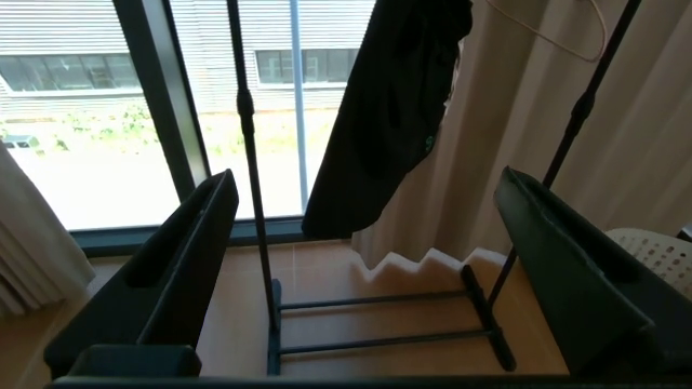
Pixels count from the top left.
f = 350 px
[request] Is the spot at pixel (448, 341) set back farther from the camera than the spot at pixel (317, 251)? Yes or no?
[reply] No
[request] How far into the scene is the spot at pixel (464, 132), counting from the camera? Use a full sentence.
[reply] In camera coordinates, the spot at pixel (464, 132) has a depth of 44.8 inches.
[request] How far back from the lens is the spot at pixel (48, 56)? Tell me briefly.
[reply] The depth of the spot at pixel (48, 56) is 43.8 inches.
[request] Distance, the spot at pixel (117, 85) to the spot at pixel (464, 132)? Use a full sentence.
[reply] In the real scene, the spot at pixel (117, 85) and the spot at pixel (464, 132) are separated by 46.2 inches, point to point.
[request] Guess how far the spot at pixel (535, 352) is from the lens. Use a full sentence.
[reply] Measured from the camera, the spot at pixel (535, 352) is 46.2 inches away.
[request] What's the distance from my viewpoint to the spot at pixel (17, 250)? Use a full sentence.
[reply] The distance between the lens and the spot at pixel (17, 250) is 41.7 inches.
